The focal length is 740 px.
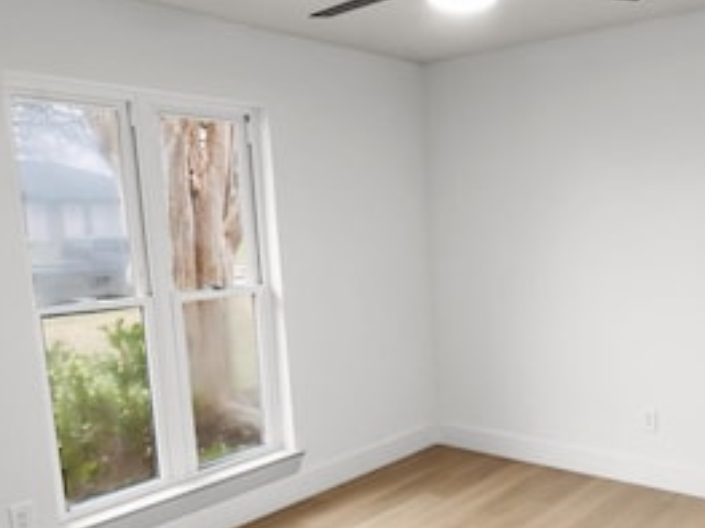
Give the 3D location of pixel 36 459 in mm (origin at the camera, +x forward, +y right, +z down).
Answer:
(3092, -1177, 773)

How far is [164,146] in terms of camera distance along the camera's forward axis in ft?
11.9

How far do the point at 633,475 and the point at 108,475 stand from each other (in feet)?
8.47

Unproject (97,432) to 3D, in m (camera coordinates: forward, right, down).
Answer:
(3.41, -1.05, 0.75)

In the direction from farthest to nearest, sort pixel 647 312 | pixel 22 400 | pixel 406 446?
pixel 406 446 → pixel 647 312 → pixel 22 400

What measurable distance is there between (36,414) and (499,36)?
2.77 metres

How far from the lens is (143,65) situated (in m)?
3.43

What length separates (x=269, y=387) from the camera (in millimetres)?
3974

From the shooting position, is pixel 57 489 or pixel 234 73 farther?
pixel 234 73

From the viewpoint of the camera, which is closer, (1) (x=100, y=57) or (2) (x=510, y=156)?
(1) (x=100, y=57)

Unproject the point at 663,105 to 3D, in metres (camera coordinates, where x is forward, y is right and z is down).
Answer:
(3.53, 1.54, -0.78)

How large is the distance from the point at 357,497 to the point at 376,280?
4.09 ft

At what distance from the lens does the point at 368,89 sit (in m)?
4.35

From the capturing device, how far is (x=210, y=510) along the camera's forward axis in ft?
11.7

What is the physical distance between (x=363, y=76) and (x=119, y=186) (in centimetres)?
153

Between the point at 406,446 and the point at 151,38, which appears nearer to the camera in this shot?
the point at 151,38

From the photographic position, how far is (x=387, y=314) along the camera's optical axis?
4457 mm

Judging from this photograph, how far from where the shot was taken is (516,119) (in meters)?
4.20

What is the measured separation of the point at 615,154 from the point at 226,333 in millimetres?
2172

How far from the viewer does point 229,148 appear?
387cm

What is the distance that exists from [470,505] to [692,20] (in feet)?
8.55

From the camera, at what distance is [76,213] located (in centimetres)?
333

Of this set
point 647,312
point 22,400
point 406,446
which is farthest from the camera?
point 406,446
